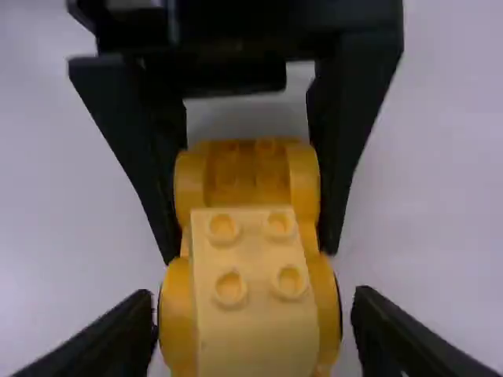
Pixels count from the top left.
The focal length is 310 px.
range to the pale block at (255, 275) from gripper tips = 16 millimetres
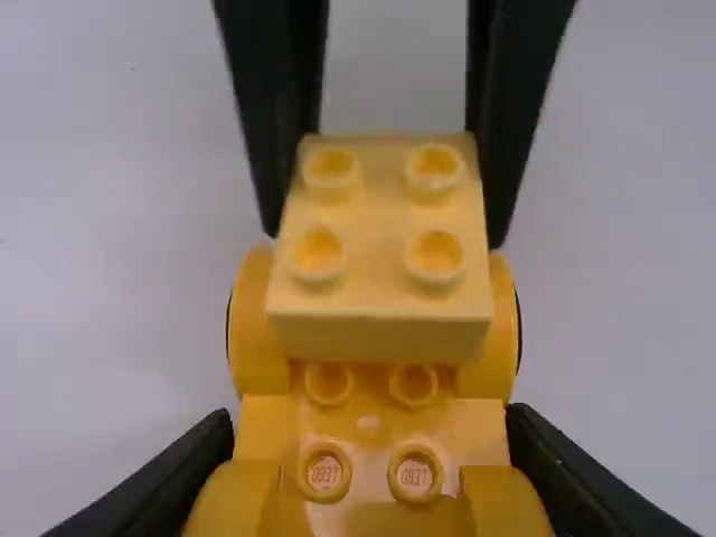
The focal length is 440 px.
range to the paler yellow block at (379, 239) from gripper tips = 47 millimetres
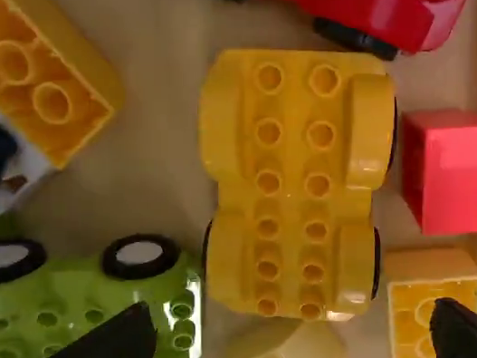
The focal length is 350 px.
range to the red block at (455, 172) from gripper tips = 60 millimetres
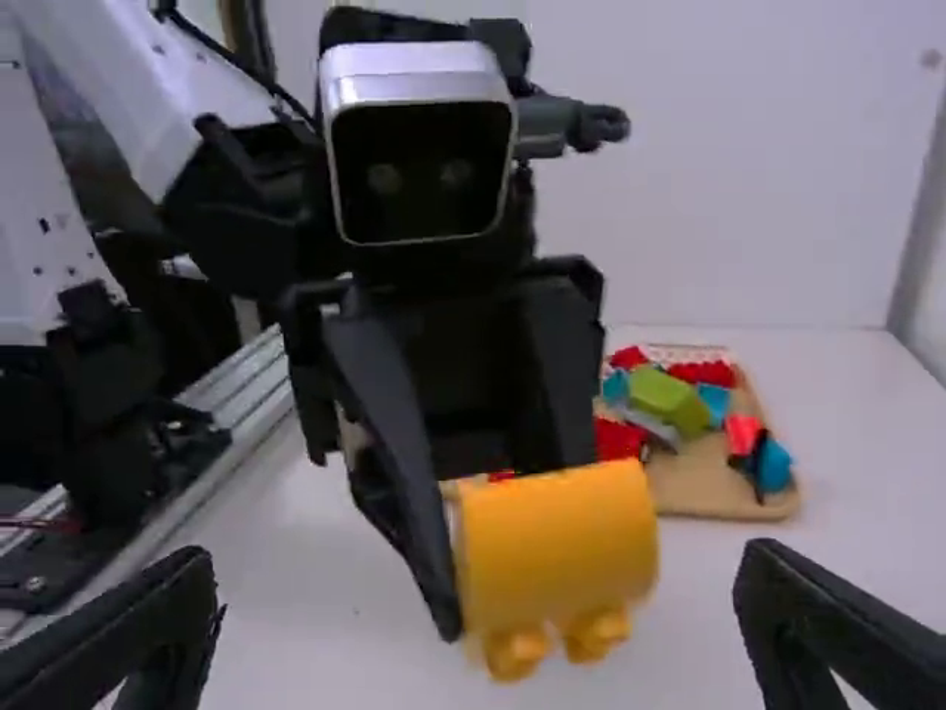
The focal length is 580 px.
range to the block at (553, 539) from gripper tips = 27 millimetres
